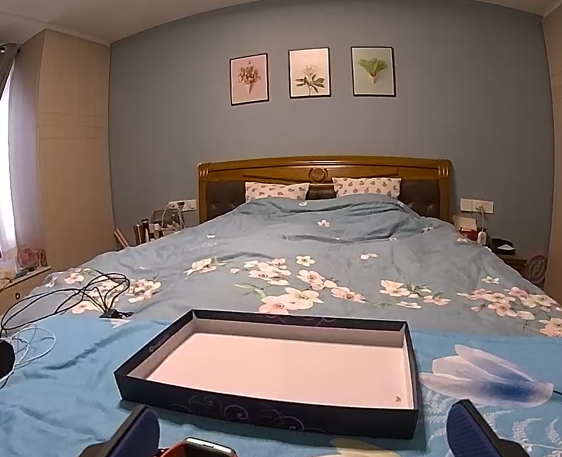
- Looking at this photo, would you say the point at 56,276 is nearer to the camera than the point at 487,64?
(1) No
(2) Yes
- 2
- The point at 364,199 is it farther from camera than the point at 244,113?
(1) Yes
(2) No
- 2
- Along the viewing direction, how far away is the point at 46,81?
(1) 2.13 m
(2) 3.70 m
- 1
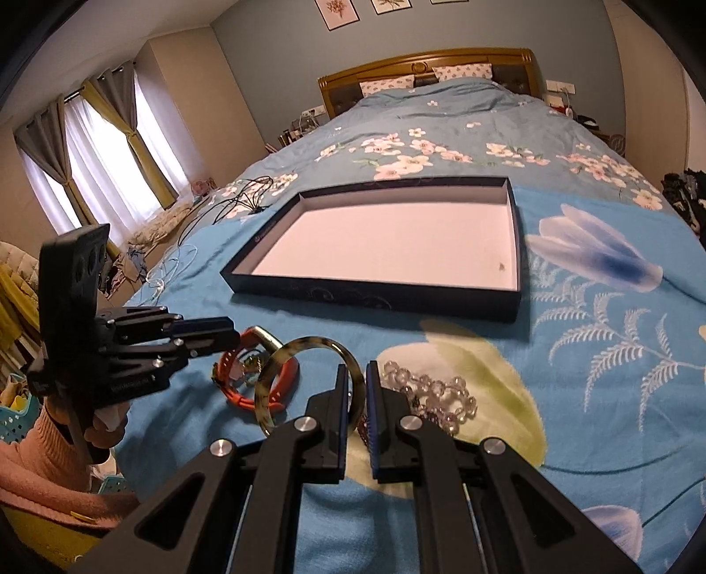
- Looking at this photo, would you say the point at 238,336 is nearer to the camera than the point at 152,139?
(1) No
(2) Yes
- 2
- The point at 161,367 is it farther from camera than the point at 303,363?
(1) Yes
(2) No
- 2
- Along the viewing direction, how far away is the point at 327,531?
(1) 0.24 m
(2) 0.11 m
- 2
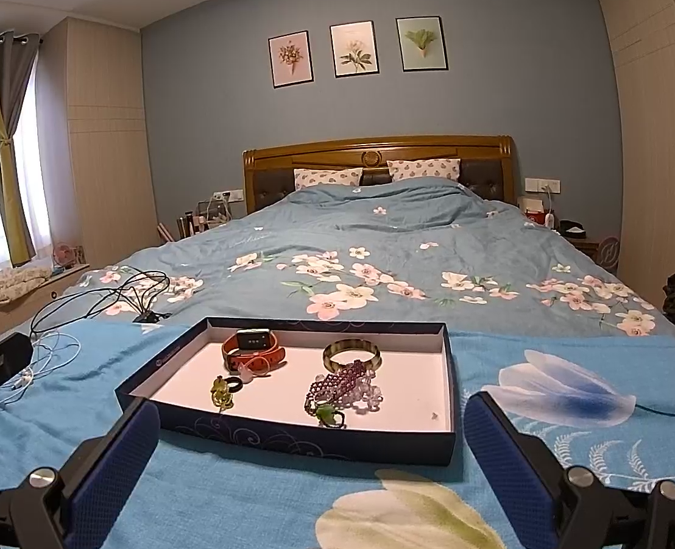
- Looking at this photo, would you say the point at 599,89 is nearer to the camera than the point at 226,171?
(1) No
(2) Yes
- 2
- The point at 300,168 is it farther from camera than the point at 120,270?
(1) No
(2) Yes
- 2
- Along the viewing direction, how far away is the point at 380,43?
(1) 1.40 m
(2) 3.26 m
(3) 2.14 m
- 3
